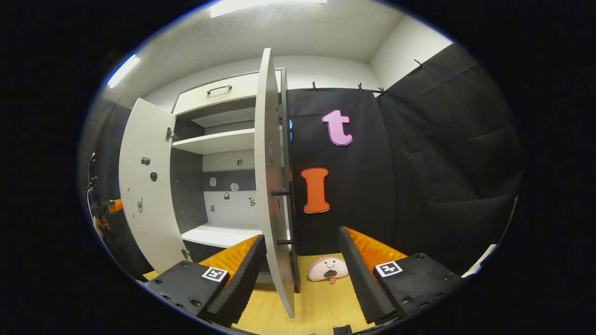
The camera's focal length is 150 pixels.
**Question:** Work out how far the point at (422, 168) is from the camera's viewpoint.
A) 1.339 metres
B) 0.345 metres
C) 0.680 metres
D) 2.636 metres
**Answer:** C

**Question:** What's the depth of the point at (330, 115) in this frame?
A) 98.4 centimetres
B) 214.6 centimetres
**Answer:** A

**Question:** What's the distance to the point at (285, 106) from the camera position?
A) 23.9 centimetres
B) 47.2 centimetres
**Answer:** B

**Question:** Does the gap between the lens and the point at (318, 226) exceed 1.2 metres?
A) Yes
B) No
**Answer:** B

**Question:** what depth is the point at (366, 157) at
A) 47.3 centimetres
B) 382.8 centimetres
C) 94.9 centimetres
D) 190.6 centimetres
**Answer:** C

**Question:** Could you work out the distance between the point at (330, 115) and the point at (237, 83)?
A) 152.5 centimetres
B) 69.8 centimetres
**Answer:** B

